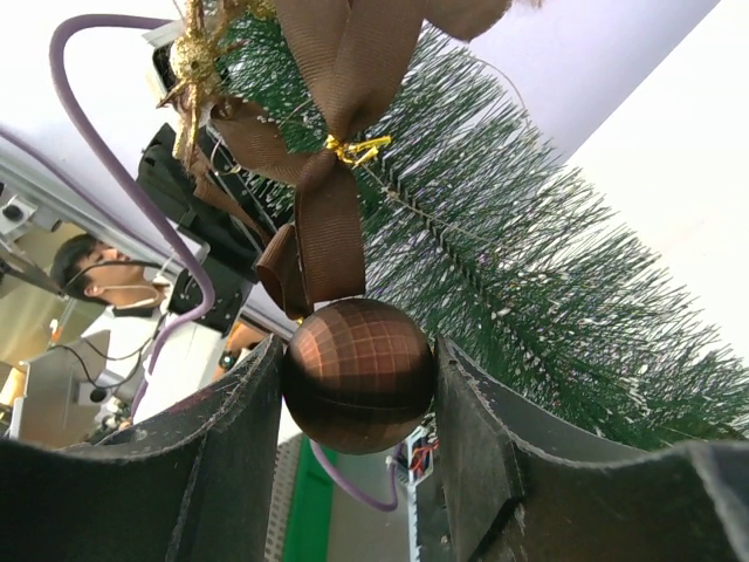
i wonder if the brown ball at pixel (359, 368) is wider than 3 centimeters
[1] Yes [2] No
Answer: 1
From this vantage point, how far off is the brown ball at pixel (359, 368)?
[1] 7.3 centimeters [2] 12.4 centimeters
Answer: 2
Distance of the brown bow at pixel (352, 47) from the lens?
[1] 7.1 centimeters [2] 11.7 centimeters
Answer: 2
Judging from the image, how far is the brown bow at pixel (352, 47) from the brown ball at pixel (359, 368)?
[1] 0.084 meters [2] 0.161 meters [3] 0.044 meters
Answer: 1
